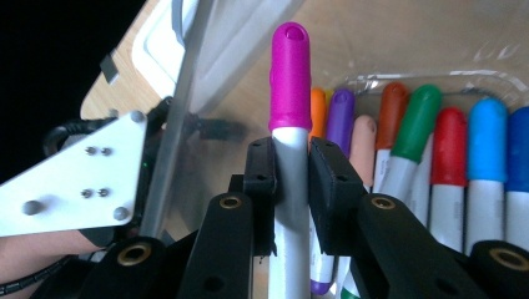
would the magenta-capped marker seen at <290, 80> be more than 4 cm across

No

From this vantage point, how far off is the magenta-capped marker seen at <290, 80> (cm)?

~10.0 cm

